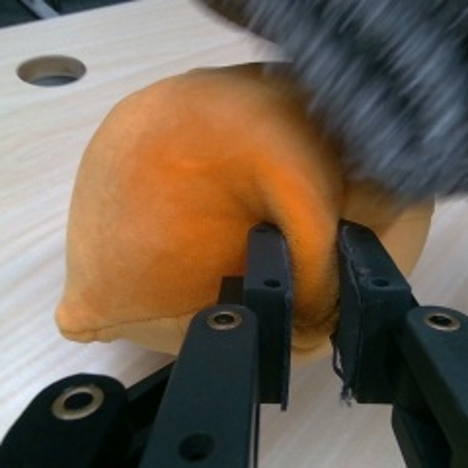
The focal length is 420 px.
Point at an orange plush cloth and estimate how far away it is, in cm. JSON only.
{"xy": [180, 205], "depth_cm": 10.4}
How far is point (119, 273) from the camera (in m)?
0.116
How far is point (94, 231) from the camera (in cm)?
11.5
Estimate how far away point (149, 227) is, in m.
0.112
